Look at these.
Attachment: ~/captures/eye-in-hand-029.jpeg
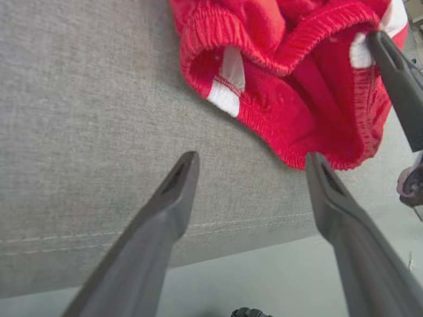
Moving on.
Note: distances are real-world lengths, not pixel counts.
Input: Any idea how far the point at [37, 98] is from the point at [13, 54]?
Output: It's about 1.8 cm.
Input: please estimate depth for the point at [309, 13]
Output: Roughly 14.3 cm from the viewpoint.
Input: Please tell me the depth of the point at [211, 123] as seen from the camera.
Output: About 16.5 cm from the camera.
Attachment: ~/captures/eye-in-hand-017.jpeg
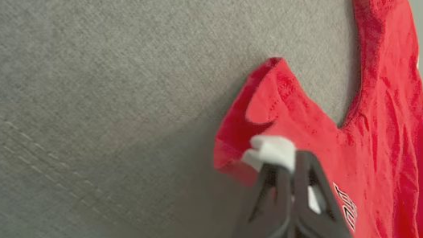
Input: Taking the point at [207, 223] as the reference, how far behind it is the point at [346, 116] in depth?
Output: Close to 6.9 cm.
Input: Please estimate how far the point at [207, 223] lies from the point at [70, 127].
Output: approx 8.8 cm
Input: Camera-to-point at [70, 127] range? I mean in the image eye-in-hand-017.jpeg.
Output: The point at [70, 127] sits about 15.8 cm away.
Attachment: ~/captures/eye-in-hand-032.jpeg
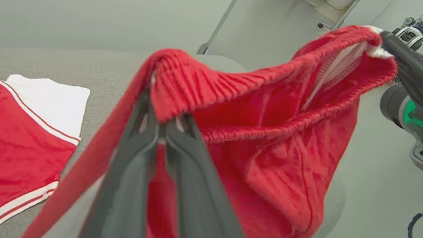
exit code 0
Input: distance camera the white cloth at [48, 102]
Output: Maybe 37.9 cm.
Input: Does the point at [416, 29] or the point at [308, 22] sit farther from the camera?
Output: It's the point at [308, 22].
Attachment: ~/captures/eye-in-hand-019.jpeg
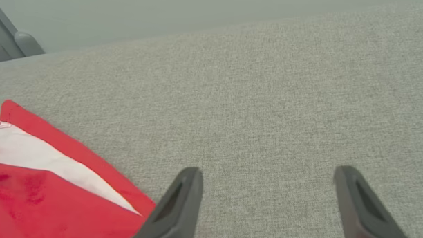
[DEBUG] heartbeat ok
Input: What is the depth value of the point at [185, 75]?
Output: The camera is 29.2 cm from the point at [185, 75].
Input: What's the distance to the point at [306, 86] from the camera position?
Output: Depth: 25.1 cm.
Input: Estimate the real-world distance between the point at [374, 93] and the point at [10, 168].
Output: My estimate is 24.0 cm.
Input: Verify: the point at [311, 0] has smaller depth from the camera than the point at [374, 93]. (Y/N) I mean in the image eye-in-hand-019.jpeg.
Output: N
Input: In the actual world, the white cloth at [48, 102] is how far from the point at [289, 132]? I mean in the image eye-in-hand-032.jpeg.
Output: Roughly 35.1 cm in a straight line.
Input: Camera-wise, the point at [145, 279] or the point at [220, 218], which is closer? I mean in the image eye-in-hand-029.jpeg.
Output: The point at [145, 279], by the look of it.
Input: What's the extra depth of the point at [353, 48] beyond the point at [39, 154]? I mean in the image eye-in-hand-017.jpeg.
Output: It's 13.0 cm farther away.
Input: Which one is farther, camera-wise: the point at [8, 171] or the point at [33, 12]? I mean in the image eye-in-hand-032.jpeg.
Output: The point at [33, 12] is the more distant one.
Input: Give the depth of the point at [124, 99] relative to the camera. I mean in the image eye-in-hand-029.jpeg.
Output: I'd say 13.1 cm.
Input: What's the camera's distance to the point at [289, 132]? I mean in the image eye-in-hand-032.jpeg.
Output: Looks like 16.6 cm.
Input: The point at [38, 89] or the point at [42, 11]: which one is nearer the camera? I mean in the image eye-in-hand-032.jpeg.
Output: Should be the point at [38, 89].
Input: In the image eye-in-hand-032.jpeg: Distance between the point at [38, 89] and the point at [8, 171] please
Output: Roughly 14.2 cm in a straight line.
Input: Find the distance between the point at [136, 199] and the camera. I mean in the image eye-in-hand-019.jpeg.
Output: Close to 20.2 cm.
